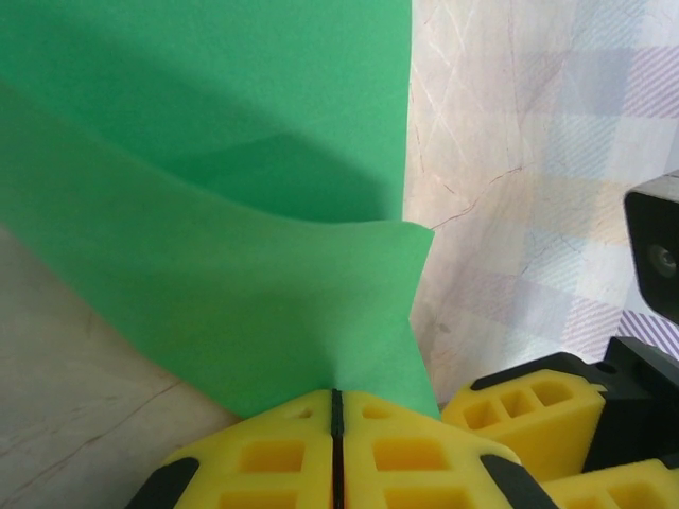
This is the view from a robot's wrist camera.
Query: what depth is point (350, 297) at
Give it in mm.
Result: 91 mm
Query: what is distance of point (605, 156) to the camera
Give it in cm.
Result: 25.0 cm
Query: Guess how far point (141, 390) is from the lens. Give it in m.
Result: 0.062 m
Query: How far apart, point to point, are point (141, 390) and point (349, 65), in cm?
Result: 6.6 cm
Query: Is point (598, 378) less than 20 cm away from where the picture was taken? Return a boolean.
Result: true
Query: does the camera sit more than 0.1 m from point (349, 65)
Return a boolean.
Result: false
